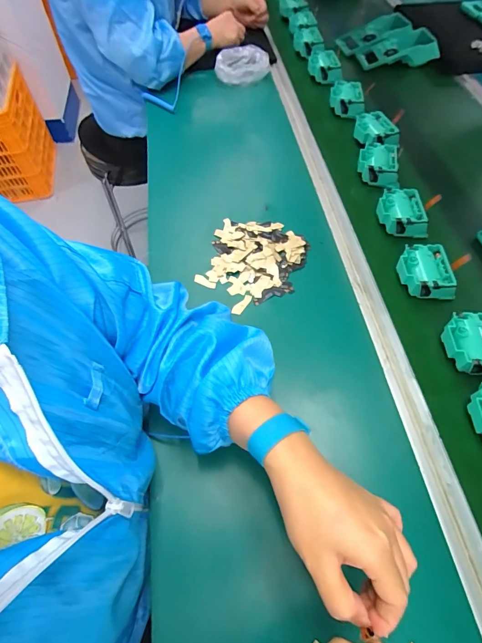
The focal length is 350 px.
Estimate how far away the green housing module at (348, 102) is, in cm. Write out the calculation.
Edges: (346, 80), (346, 118)
Real size ~ 8.0 cm
Size in pixels = 118 - 80 = 38 px
Distance from the camera = focal length * real size / size in pixels = 350 * 8.0 / 38 = 73.7 cm
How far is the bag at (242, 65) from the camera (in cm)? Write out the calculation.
Edges: (214, 65), (270, 65)
Real size ~ 12.9 cm
Size in pixels = 270 - 214 = 56 px
Distance from the camera = focal length * real size / size in pixels = 350 * 12.9 / 56 = 80.6 cm
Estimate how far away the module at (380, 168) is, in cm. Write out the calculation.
Edges: (377, 143), (377, 187)
Real size ~ 7.9 cm
Size in pixels = 187 - 143 = 44 px
Distance from the camera = focal length * real size / size in pixels = 350 * 7.9 / 44 = 62.8 cm
